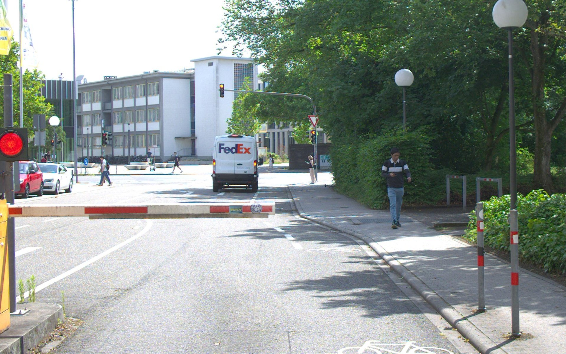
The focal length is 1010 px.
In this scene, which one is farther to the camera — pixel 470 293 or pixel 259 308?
pixel 470 293

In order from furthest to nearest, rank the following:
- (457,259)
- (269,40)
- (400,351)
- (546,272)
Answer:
1. (269,40)
2. (457,259)
3. (546,272)
4. (400,351)

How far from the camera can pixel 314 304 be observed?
10.6 meters

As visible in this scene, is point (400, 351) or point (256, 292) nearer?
point (400, 351)

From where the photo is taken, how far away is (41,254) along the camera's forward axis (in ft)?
52.5

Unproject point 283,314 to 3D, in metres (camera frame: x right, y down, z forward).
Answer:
(0.02, 1.37, 9.89)

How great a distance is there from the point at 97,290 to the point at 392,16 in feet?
75.6

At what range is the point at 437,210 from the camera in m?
26.4

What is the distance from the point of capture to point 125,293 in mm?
11431

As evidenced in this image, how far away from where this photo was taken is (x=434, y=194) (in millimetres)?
28161

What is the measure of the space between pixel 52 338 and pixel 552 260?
670 cm

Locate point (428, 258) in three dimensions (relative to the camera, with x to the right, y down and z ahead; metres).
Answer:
(2.17, 1.24, 14.88)

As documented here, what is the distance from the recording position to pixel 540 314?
31.3ft

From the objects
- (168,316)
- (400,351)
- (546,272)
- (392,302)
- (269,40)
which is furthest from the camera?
(269,40)

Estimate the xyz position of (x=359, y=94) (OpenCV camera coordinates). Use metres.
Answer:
(2.59, -2.59, 33.51)

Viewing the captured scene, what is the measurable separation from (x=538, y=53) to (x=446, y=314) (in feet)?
83.4

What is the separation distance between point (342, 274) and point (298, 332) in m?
4.51

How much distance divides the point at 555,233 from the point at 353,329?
520cm

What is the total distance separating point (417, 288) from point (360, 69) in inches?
994

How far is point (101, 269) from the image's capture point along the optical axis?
45.8 feet

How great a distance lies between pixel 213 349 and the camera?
8.04 meters

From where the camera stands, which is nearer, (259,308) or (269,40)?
(259,308)

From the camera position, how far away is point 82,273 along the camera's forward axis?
1343 cm
